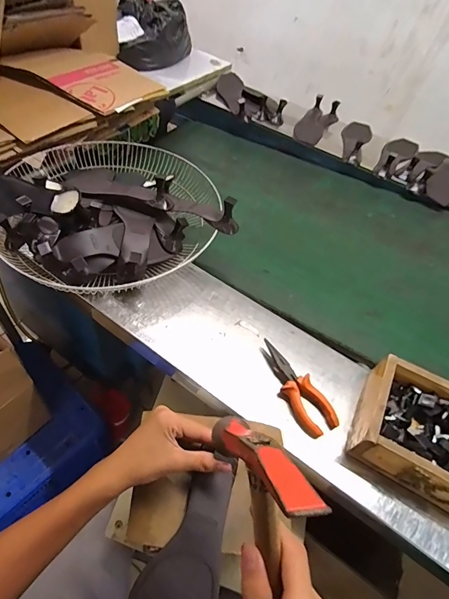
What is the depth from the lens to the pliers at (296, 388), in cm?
51.7
